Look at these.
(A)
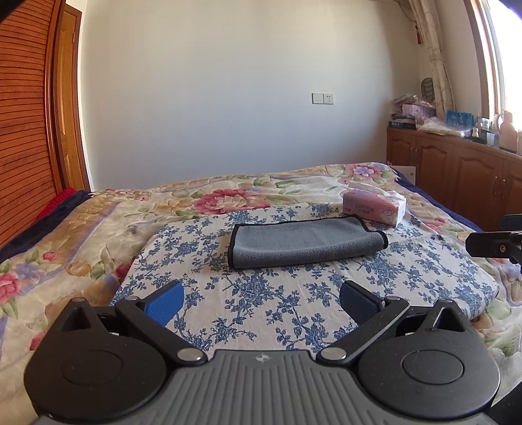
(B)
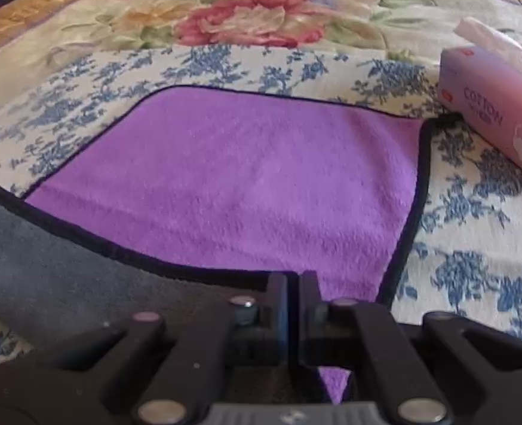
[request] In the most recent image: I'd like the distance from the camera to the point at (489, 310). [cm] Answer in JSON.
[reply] {"value_cm": 21.3}
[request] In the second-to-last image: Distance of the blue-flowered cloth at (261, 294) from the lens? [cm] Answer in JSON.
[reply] {"value_cm": 34.3}
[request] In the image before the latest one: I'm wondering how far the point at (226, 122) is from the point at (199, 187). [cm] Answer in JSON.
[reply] {"value_cm": 87.2}
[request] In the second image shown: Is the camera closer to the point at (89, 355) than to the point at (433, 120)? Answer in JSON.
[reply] {"value": true}
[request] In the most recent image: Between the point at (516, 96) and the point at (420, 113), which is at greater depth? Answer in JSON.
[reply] {"value": "point at (420, 113)"}
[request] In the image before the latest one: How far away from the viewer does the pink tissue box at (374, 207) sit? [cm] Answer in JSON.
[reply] {"value_cm": 54.3}
